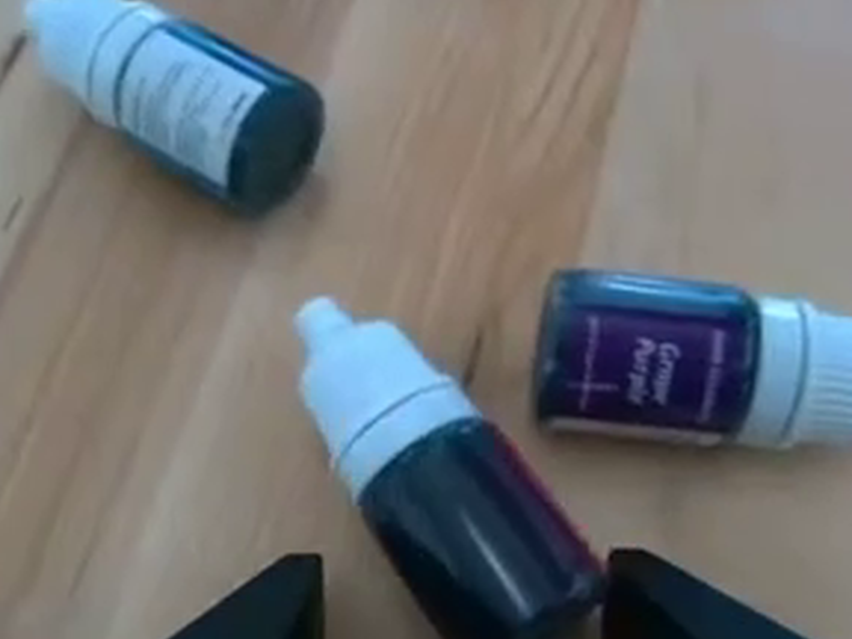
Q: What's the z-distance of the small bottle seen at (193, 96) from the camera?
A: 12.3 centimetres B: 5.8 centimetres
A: A
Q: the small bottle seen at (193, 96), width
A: 1.7 centimetres
